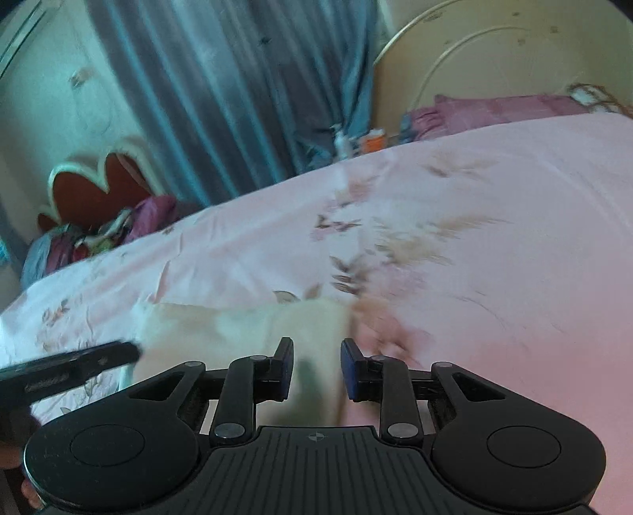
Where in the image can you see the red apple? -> I can't spot any red apple.
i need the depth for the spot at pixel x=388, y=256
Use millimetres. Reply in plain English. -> In this image, the depth of the spot at pixel x=388, y=256 is roughly 258 millimeters.
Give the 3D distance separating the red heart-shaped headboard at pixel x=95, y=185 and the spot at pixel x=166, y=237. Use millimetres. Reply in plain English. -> As the crow flies, the red heart-shaped headboard at pixel x=95, y=185 to the spot at pixel x=166, y=237 is 1677 millimeters.
